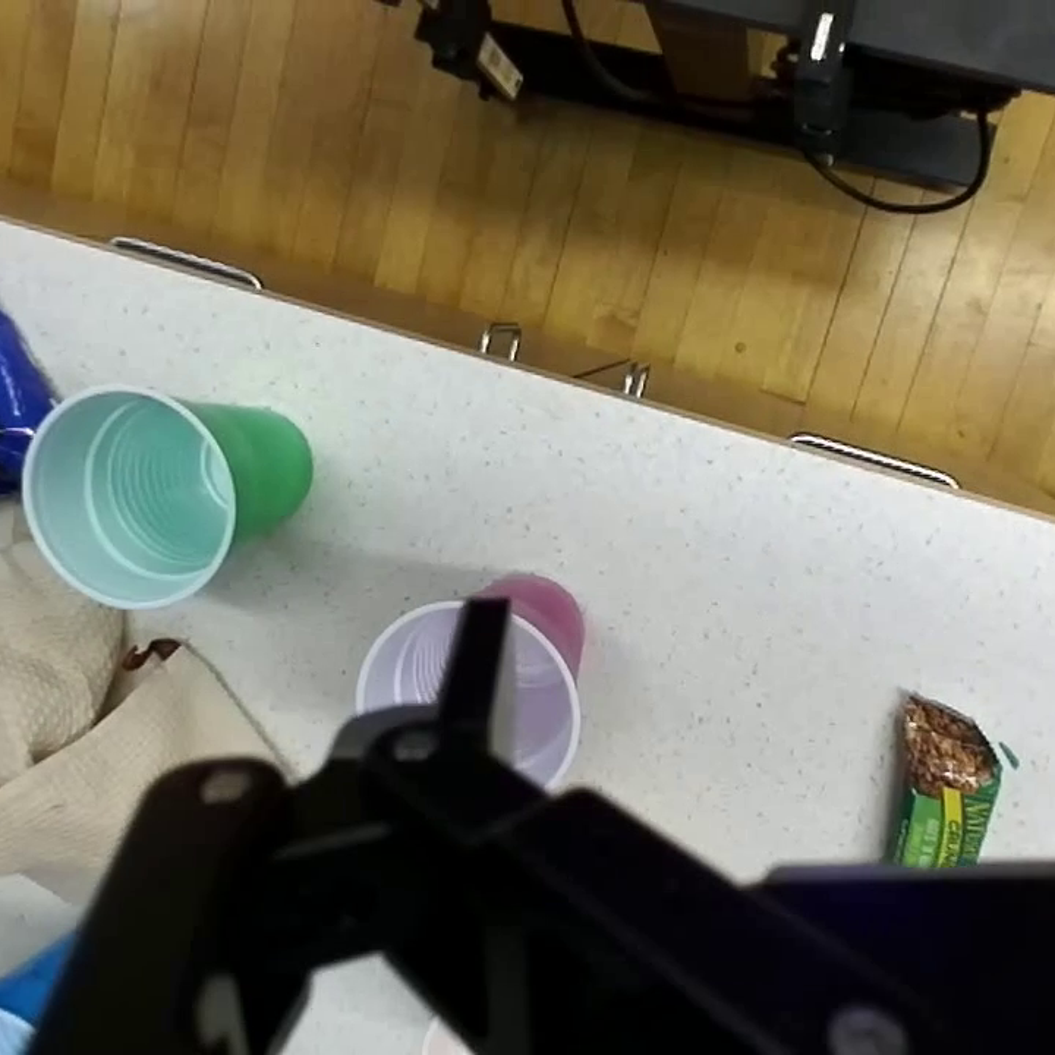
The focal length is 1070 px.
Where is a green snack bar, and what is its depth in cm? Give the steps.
Position in the image: (947, 756)
Opposite edges: (902, 780), (998, 784)
Size in pixels = sqrt((998 - 902)^2 + (784 - 780)^2) = 96 px
True size: about 4.4 cm
Distance from the camera = focal length * true size / size in pixels = 1070 * 4.4 / 96 = 49.0 cm
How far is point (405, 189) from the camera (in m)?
1.395
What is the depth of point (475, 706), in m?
0.126
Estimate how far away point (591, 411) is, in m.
0.513
